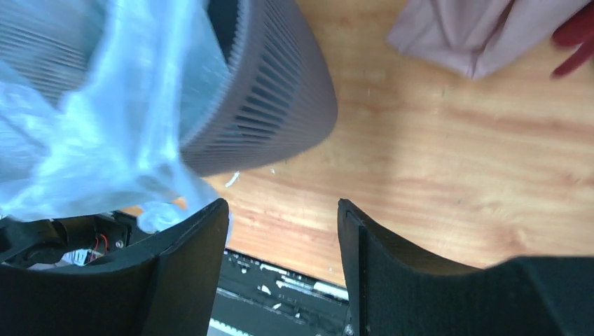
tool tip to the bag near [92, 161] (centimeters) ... 9.9
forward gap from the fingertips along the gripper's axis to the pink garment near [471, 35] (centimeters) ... 17.8
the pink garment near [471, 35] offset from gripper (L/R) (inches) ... right by 6.4
